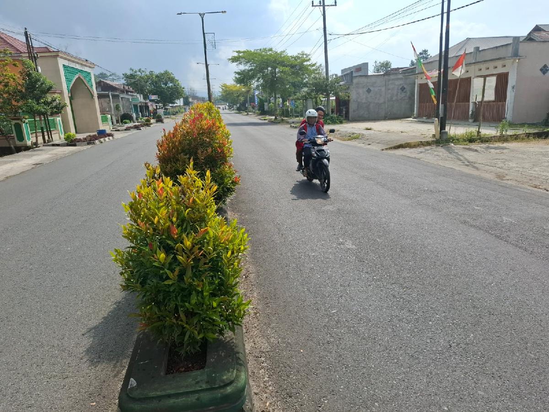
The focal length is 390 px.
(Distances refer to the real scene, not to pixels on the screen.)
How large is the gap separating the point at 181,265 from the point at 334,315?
63.0 inches

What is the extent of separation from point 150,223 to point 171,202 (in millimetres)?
210

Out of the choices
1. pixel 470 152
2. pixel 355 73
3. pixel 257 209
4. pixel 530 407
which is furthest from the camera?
pixel 355 73

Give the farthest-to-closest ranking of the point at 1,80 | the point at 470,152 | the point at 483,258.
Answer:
the point at 1,80 > the point at 470,152 > the point at 483,258

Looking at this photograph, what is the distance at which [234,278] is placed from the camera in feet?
8.40

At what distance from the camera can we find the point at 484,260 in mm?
4426

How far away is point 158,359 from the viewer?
2.43m

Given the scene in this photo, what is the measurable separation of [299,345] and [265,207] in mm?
4170

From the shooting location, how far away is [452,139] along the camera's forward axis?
50.5 ft

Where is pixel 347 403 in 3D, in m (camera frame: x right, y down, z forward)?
(0.45, 1.23, 2.42)

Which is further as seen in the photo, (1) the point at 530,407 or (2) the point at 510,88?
(2) the point at 510,88

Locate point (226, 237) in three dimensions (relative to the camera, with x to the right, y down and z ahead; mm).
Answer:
(-313, 203, 2533)

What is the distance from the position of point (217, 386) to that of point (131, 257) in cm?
100

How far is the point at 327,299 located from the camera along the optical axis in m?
3.69

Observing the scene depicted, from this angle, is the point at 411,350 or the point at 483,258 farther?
the point at 483,258

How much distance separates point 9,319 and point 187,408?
2.39 m

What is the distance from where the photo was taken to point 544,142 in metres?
14.3

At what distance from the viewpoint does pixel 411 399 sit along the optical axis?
95.3 inches

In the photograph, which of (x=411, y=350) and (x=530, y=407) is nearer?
(x=530, y=407)

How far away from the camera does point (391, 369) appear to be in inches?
106

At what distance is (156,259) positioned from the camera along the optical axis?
2396 millimetres

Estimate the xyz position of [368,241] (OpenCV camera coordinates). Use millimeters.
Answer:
(1245, 461, 5145)

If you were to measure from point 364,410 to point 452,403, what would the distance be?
0.54m
